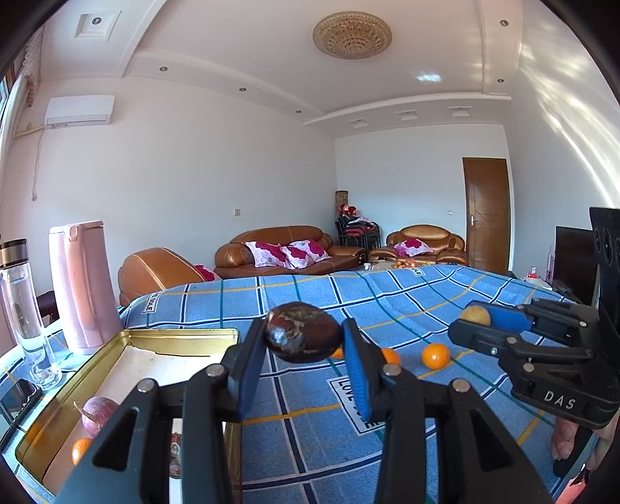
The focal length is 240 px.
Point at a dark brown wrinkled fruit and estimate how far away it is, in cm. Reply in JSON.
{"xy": [302, 335], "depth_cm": 10.3}
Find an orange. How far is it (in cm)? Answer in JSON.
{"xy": [436, 356], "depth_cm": 24.7}
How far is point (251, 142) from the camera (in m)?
2.973
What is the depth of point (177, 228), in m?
2.339
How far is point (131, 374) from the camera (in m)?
0.231
